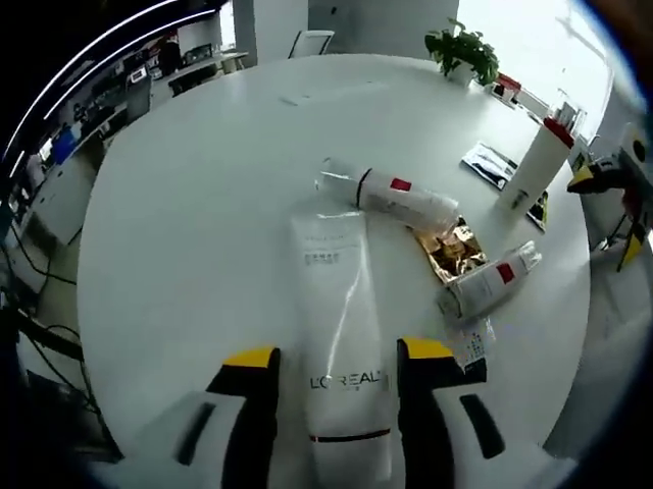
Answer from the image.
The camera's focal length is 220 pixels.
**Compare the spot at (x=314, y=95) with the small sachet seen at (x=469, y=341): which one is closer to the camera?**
the small sachet seen at (x=469, y=341)

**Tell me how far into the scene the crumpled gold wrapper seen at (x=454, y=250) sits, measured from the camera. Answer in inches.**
6.2 inches

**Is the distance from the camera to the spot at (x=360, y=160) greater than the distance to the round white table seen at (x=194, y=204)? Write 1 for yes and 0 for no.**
1

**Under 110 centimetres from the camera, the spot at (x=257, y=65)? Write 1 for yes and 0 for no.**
1

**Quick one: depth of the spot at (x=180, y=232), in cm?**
16.9 centimetres

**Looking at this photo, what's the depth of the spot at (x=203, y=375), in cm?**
10.7 centimetres

